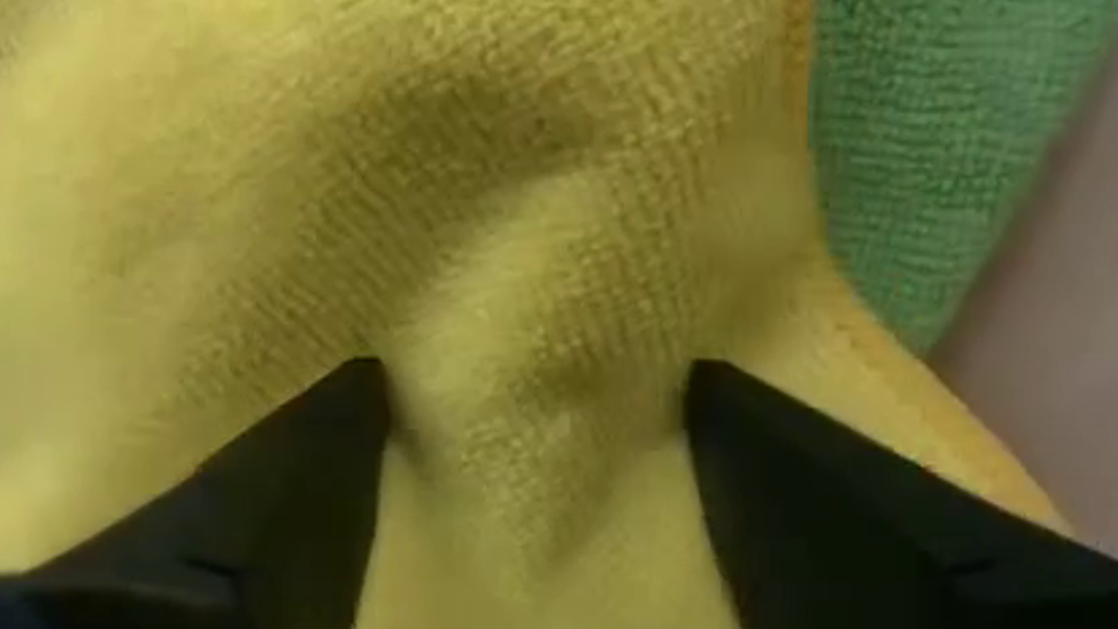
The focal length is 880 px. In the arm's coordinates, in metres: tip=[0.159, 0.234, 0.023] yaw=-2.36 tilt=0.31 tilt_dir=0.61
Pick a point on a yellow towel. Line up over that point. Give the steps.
Yellow towel: pixel (544, 435)
Spot straight below the gripper: (548, 405)
Offset right in the image ≈ 0.001 m
Offset up in the image ≈ 0.000 m
Image right, in the arm's axes = (cos(yaw), sin(yaw)) = (cos(-2.36), sin(-2.36)) = (-0.710, -0.704)
Image up, in the arm's axes = (-sin(yaw), cos(yaw)) = (0.704, -0.710)
Move = offset right × image right + offset up × image up = 0.001 × (-0.710, -0.704) + 0.000 × (0.704, -0.710) = (-0.001, -0.001) m
Goal = tip + move = (0.159, 0.234) + (-0.001, -0.001) = (0.158, 0.233) m
Distance to move = √((-0.001)² + (-0.001)²) = 0.001 m
Already lined up (within 0.02 m)? 0.001 < 0.02, so yes
